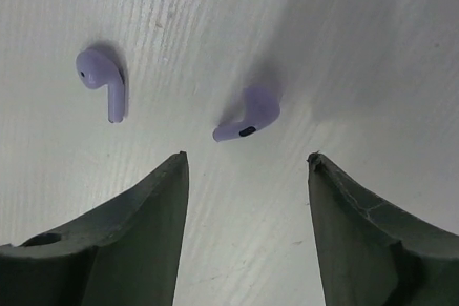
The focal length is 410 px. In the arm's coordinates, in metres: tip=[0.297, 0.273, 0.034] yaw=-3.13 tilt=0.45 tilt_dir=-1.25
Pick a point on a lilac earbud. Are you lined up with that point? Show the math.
Lilac earbud: pixel (264, 108)
Spot straight below the gripper: (257, 129)
Offset right in the image ≈ 0.004 m
Offset up in the image ≈ 0.015 m
Image right, in the arm's axes = (cos(yaw), sin(yaw)) = (cos(-3.13), sin(-3.13)) = (-1.000, -0.012)
Image up, in the arm's axes = (-sin(yaw), cos(yaw)) = (0.012, -1.000)
Move = offset right · image right + offset up · image up = 0.004 · (-1.000, -0.012) + 0.015 · (0.012, -1.000) = (-0.004, -0.015) m
Target = tip + move = (0.297, 0.273) + (-0.004, -0.015) = (0.293, 0.258) m
Distance to move = √((-0.004)² + (-0.015)²) = 0.016 m
Lined up (within 0.02 m)? 0.016 < 0.02, so yes
